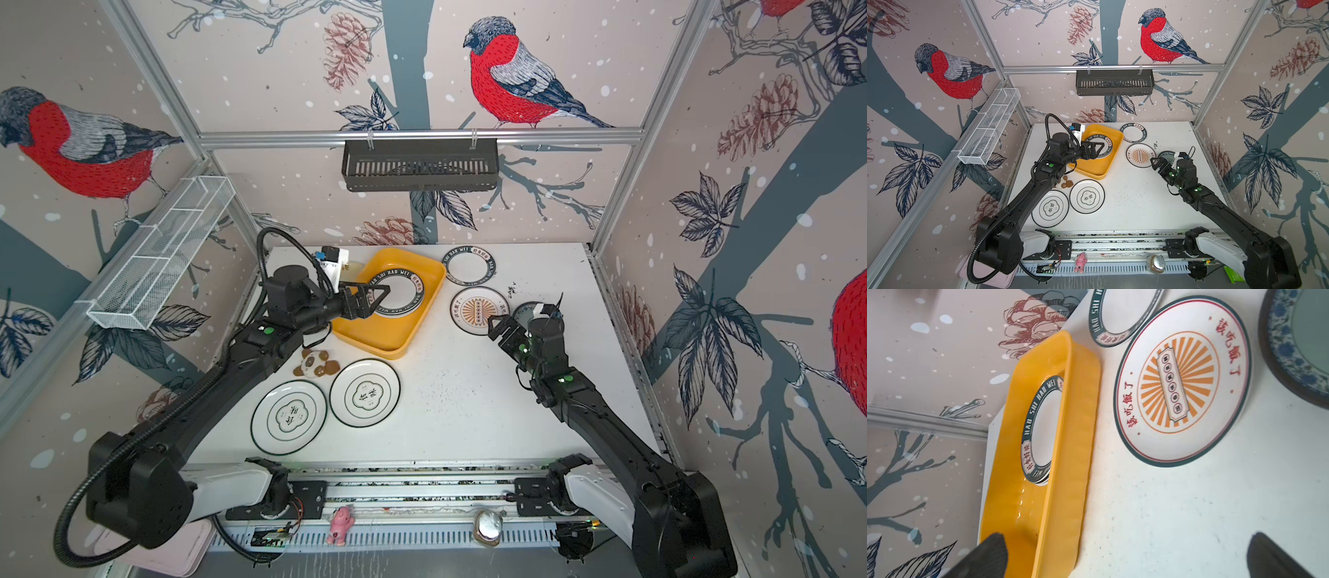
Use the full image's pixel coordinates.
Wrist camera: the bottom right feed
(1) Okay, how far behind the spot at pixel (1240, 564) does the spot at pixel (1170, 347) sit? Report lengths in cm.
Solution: 8.4 cm.
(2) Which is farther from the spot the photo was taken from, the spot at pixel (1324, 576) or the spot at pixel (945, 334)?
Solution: The spot at pixel (945, 334).
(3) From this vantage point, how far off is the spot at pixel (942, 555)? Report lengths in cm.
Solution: 76.3 cm.
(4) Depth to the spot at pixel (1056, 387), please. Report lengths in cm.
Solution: 46.8 cm.
